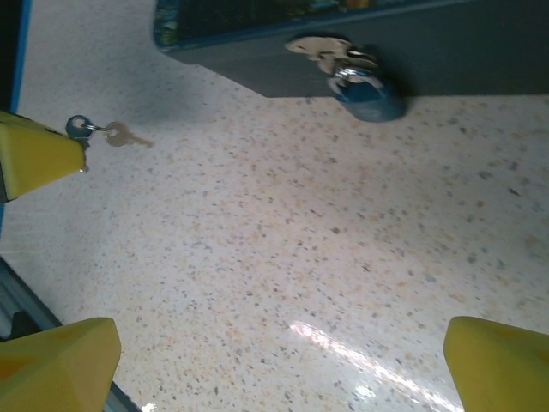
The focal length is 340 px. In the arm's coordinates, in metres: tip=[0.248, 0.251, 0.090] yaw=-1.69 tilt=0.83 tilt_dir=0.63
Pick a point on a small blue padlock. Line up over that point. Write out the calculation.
Small blue padlock: at (367, 93)
Where the gripper would land: (383, 297)
Gap right in the image ~ 0.009 m (measured parallel to the ground, though from here the point appears left of the landing spot)
Gap up in the image ~ 0.087 m
Image right, in the arm's axes = (cos(yaw), sin(yaw)) = (cos(-1.69), sin(-1.69)) = (-0.119, -0.993)
Image up, in the arm's axes = (-sin(yaw), cos(yaw)) = (0.993, -0.119)
Move = gap right * image right + gap up * image up = 0.009 * (-0.119, -0.993) + 0.087 * (0.993, -0.119) = (0.085, -0.019) m
Target = tip + move = (0.248, 0.251) + (0.085, -0.019) = (0.333, 0.232) m
Distance to move = sqrt(0.085**2 + (-0.019)**2) = 0.087 m
Lined up to begin with (within 0.02 m)? 0.087 >= 0.02, so no
